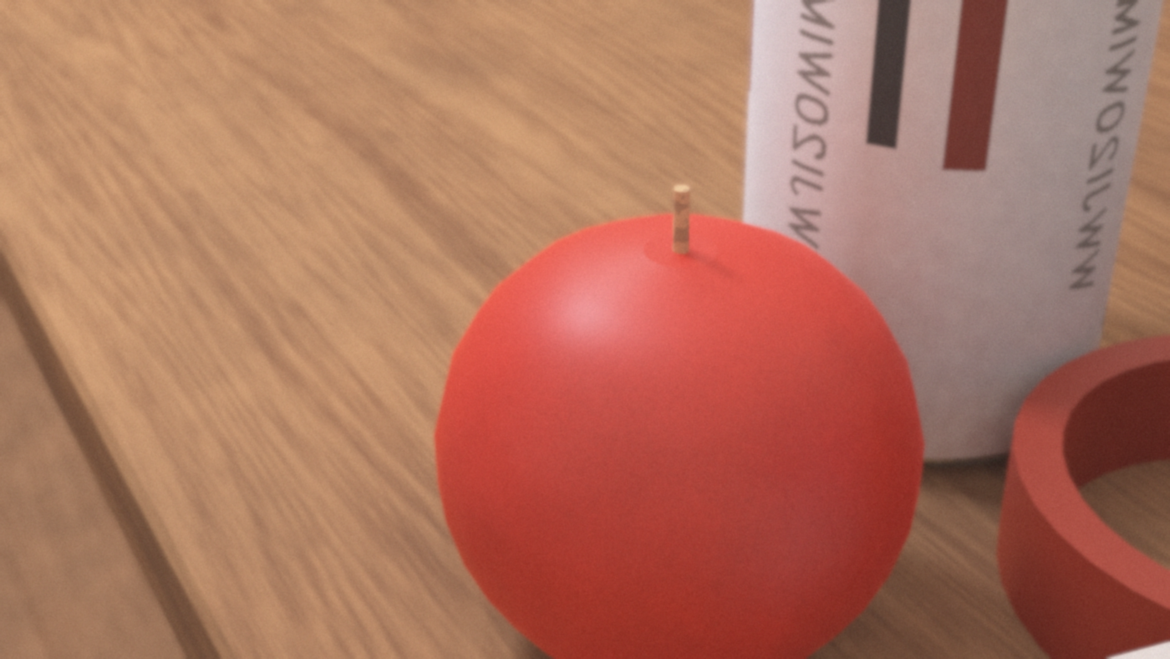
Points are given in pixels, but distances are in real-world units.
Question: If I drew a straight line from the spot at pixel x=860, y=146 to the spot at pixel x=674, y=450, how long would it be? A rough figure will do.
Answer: 9 cm.

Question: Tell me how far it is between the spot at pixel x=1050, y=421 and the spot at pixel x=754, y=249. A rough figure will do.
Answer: 8 cm.

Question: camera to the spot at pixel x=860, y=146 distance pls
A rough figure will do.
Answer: 27 cm.

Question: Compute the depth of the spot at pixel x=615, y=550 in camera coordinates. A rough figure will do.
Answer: 21 cm.

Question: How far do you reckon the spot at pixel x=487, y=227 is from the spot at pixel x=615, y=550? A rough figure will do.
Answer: 19 cm.

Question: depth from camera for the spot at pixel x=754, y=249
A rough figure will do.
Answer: 23 cm.

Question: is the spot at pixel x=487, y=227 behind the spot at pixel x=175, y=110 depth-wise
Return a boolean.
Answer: False

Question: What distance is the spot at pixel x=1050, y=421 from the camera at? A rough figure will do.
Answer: 27 cm.

